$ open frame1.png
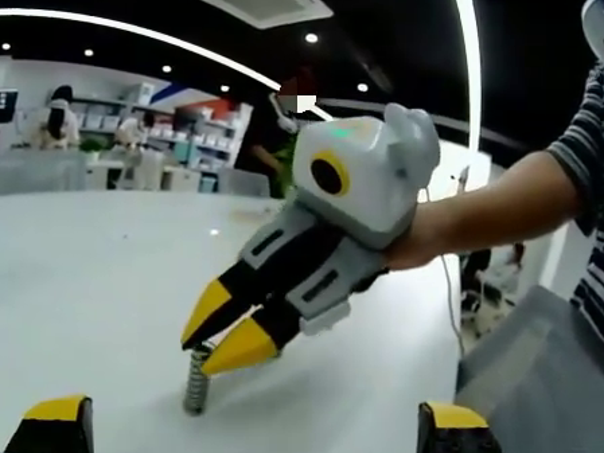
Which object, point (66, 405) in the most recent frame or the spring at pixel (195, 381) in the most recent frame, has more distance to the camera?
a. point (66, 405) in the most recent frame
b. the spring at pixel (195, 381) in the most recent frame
b
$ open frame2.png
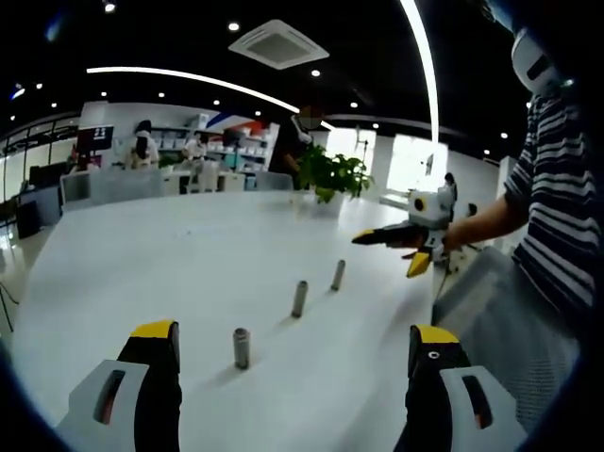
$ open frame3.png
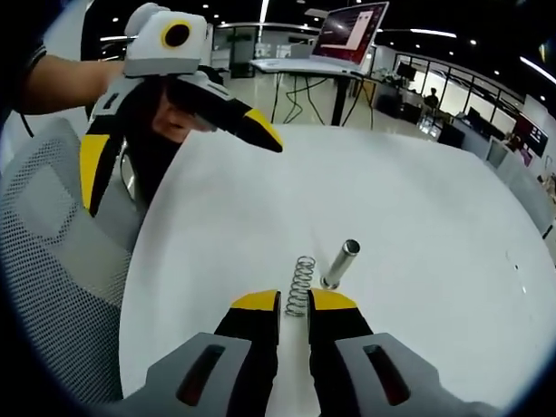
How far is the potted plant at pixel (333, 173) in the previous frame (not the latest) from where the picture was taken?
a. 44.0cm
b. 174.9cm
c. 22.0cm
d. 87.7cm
d
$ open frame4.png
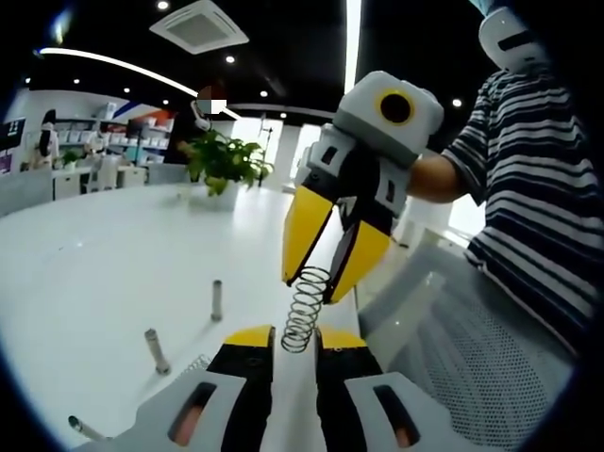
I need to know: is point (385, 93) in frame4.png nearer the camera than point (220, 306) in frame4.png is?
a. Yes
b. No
a
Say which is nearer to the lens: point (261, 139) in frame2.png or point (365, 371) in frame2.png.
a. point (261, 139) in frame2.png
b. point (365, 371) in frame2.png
b
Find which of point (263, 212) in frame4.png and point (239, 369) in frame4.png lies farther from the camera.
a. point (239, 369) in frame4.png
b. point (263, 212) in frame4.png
b
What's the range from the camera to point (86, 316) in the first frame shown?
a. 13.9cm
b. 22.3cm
b
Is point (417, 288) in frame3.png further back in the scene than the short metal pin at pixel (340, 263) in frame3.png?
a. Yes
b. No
a
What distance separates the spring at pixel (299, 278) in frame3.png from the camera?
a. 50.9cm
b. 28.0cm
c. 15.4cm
c
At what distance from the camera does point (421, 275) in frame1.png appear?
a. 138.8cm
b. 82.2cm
b
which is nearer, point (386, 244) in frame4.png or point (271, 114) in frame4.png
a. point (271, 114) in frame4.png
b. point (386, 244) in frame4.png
b
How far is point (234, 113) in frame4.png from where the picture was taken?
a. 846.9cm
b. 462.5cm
b
